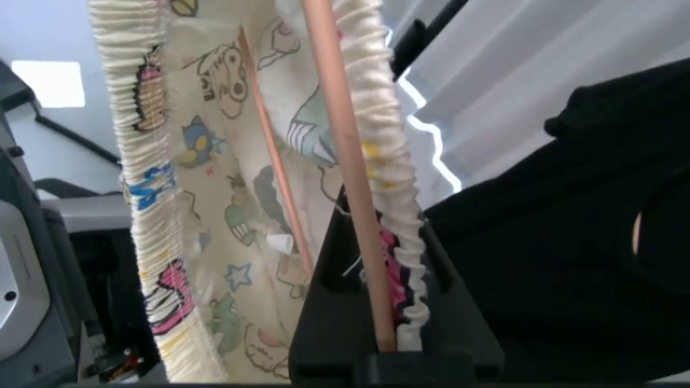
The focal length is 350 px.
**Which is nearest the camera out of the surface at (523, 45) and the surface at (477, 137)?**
the surface at (523, 45)

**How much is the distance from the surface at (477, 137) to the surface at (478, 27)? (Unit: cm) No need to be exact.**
about 40 cm

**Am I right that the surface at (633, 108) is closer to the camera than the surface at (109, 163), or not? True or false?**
true

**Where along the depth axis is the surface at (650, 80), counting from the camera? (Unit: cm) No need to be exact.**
about 43 cm

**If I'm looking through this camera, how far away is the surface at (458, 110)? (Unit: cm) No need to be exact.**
about 142 cm

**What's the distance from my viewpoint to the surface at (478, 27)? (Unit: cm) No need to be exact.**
about 124 cm

